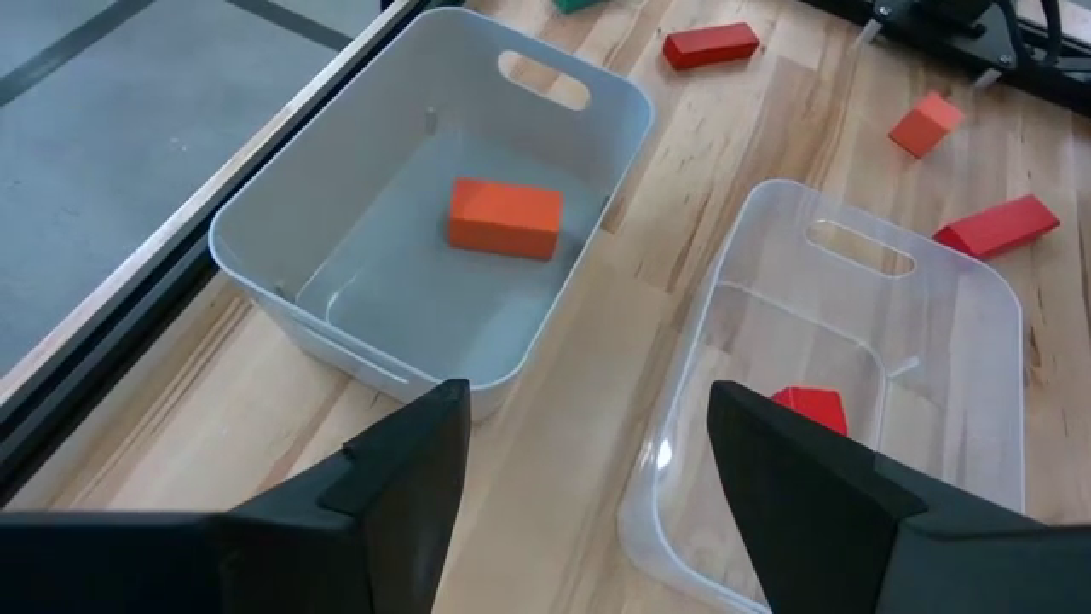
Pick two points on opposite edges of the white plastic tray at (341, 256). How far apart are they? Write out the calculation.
Physical size ~ 15.8 cm
Edges: (308, 127), (571, 273)
Size in pixels = sqrt((571 - 308)**2 + (273 - 127)**2) = 301 px
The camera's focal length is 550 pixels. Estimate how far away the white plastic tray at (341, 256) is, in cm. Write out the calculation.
Distance = focal length * physical size / size in pixels = 550 * 15.8 / 301 = 28.9 cm
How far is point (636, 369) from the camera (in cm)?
30.9
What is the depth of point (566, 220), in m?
0.346
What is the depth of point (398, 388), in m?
0.255
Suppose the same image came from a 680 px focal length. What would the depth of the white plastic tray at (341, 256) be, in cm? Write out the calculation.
Distance = focal length * physical size / size in pixels = 680 * 15.8 / 301 = 35.7 cm
